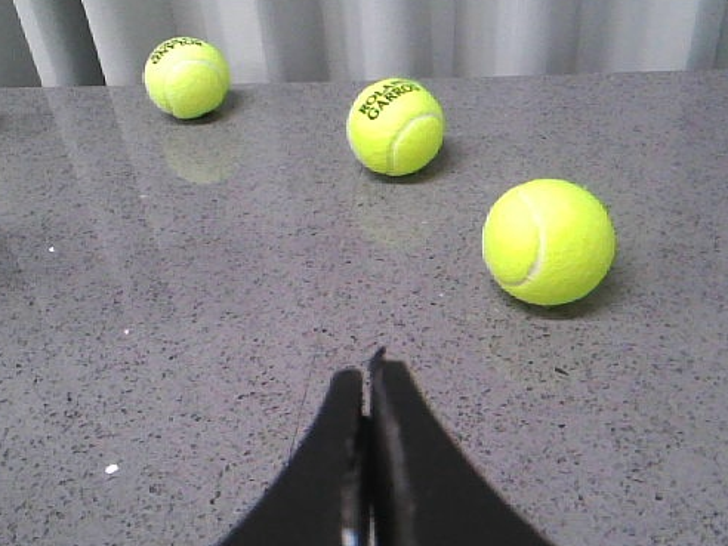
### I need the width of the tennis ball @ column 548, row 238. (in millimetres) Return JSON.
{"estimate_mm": 65}

